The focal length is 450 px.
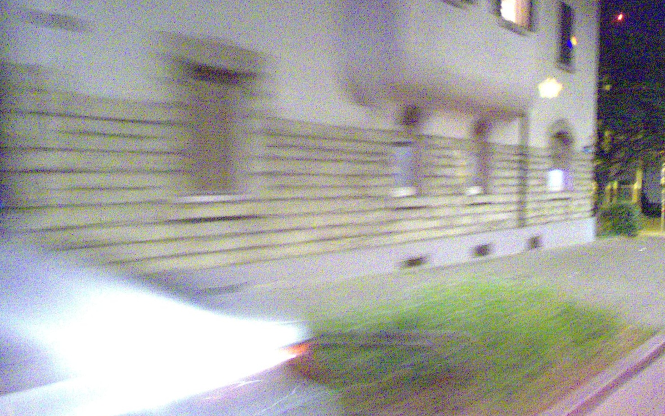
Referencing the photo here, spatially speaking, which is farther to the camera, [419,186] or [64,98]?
[419,186]

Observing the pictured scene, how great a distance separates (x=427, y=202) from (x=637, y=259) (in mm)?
5674

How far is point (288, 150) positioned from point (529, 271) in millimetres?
5150

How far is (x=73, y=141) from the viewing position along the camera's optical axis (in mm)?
4781

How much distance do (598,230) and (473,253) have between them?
9574 mm

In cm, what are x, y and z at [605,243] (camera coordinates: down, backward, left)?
(101, -1376, -826)

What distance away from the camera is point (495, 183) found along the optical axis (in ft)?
34.4

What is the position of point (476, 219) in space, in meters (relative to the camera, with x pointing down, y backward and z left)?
(0.24, -10.04, -3.20)

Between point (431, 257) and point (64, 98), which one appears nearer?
point (64, 98)

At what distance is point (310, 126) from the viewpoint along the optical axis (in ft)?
22.5

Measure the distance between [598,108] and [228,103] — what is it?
1373 cm

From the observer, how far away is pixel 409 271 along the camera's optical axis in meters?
8.10

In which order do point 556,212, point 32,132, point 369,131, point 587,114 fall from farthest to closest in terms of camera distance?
point 587,114 > point 556,212 > point 369,131 > point 32,132

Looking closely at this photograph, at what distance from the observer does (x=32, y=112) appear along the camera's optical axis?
4.56 meters

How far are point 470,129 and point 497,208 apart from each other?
2072 millimetres

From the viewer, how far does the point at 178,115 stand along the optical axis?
573 centimetres

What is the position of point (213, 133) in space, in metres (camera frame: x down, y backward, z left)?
(-0.97, -6.07, 1.61)

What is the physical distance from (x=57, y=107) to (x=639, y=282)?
29.8ft

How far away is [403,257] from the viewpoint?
833 centimetres

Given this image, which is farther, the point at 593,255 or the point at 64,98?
the point at 593,255

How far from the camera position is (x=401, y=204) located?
831cm

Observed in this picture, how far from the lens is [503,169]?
423 inches

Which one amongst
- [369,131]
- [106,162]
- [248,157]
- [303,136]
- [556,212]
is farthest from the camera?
[556,212]
